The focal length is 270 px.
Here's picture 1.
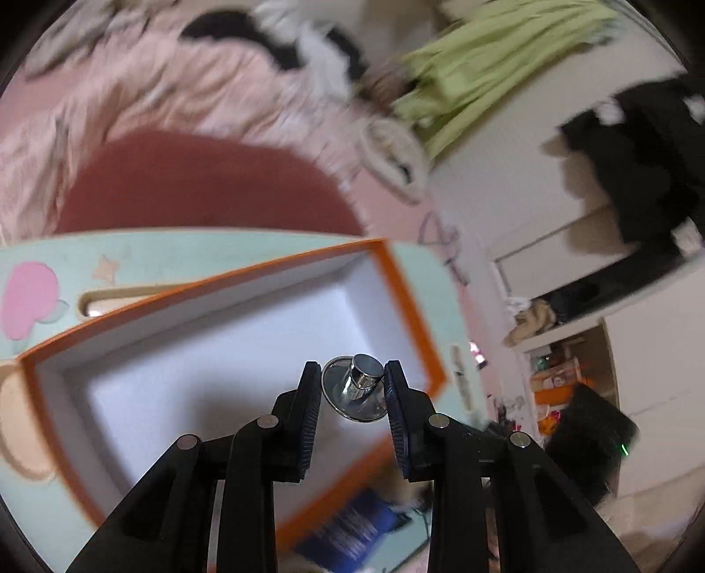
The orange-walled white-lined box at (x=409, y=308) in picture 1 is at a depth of 8.3 inches.
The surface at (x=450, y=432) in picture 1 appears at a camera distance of 2.9 inches.
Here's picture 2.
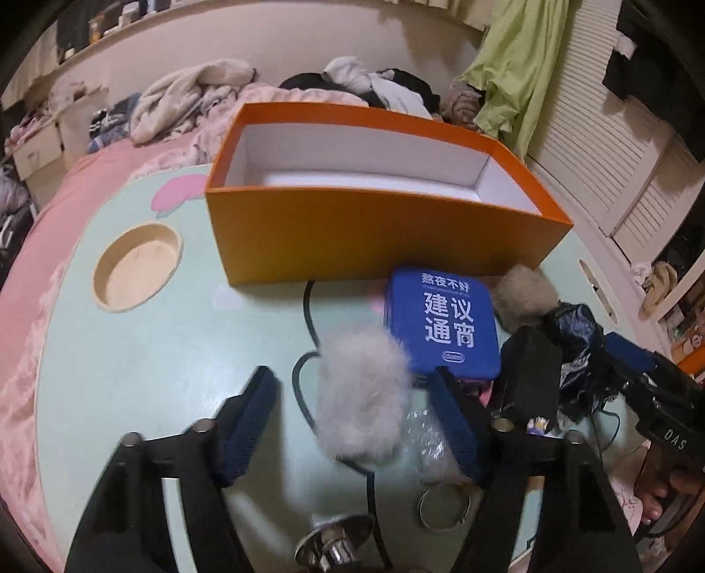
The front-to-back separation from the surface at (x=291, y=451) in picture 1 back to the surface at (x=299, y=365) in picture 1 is 5.0 inches.
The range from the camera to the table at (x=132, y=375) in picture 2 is 4.2 inches.
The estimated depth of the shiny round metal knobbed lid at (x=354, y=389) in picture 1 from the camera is 4.7 inches.
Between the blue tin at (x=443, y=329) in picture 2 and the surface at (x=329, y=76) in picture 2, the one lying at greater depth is the surface at (x=329, y=76) in picture 2.
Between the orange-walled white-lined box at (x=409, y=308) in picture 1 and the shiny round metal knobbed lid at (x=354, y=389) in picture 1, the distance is 4.3 inches.
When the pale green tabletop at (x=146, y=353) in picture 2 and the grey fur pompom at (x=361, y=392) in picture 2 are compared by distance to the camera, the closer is the grey fur pompom.
